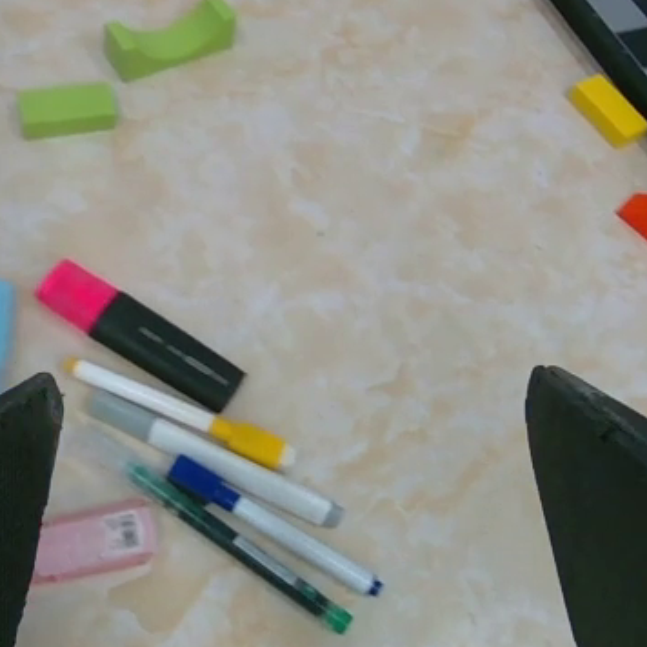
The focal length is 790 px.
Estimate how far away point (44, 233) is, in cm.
40.1
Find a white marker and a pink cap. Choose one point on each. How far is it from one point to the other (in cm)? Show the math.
White marker: pixel (288, 504), depth ≈ 34.4 cm
Pink cap: pixel (75, 293), depth ≈ 36.9 cm
Gap across the image ≈ 13.6 cm
Depth gap = 36.9 - 34.4 = 2.5 cm
Straight-line distance = √(gap across the image² + depth gap²) = √(13.6² + 2.5²) = 13.8 cm
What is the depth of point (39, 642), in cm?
30.7
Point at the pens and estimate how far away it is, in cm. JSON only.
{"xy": [140, 335], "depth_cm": 36.5}
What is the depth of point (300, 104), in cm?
47.7
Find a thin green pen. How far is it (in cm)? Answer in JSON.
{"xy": [237, 547], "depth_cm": 33.1}
